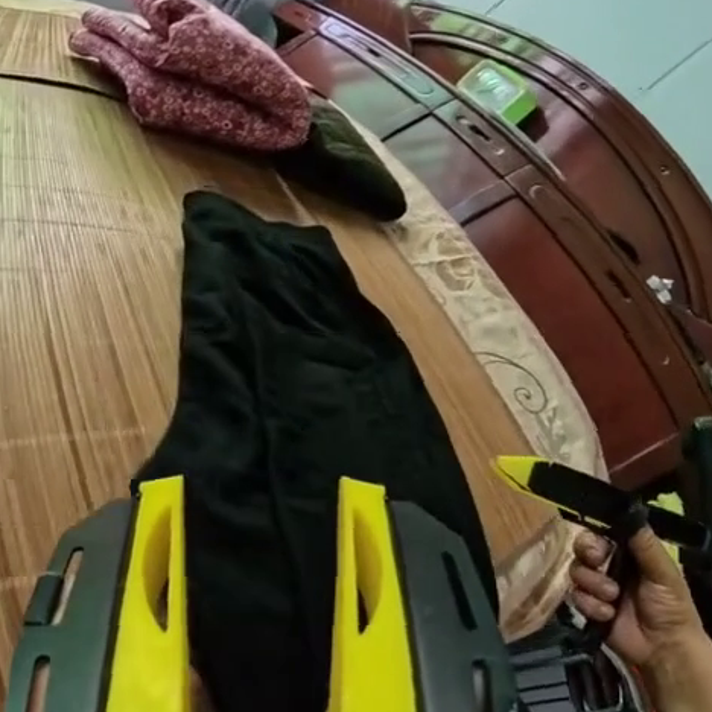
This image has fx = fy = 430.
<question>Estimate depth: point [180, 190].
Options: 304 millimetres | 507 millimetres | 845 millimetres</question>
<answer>507 millimetres</answer>
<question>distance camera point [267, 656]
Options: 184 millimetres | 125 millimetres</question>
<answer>184 millimetres</answer>
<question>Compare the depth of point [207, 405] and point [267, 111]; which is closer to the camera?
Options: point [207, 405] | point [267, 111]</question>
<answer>point [207, 405]</answer>
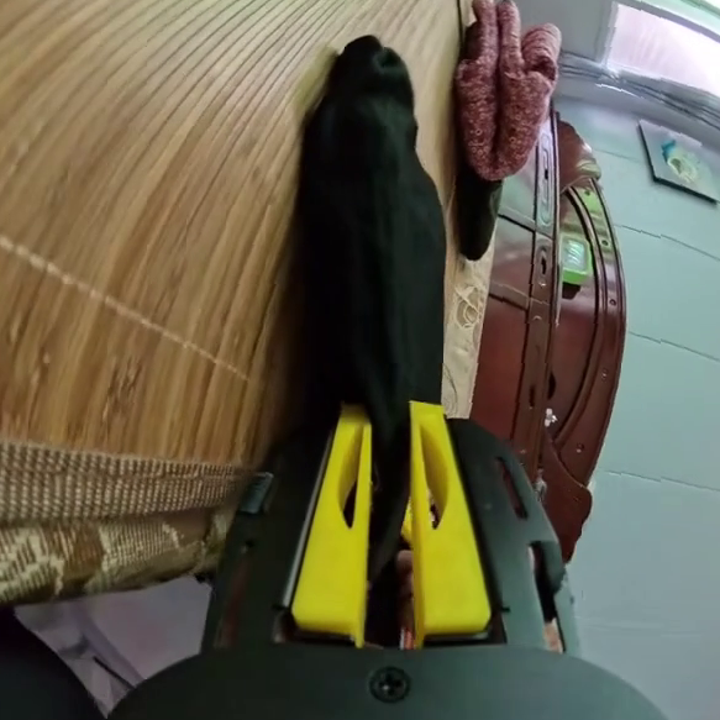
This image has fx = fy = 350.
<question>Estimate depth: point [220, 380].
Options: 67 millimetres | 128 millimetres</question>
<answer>128 millimetres</answer>
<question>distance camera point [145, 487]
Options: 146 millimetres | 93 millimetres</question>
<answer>93 millimetres</answer>
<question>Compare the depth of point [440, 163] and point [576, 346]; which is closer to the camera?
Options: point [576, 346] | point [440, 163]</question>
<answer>point [440, 163]</answer>
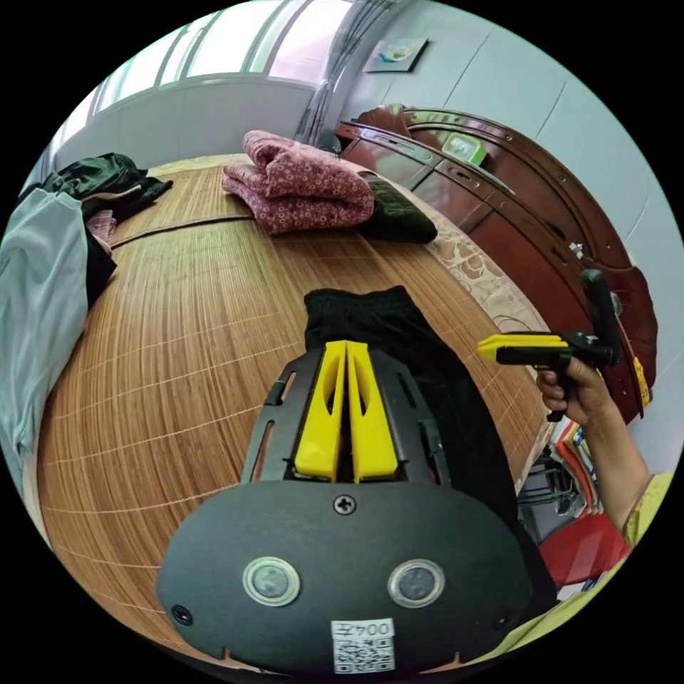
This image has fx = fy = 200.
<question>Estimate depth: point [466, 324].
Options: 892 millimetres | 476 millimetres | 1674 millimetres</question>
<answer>476 millimetres</answer>
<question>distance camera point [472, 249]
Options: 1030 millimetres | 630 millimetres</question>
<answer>630 millimetres</answer>
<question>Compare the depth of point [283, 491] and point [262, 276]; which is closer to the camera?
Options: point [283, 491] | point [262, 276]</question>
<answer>point [283, 491]</answer>
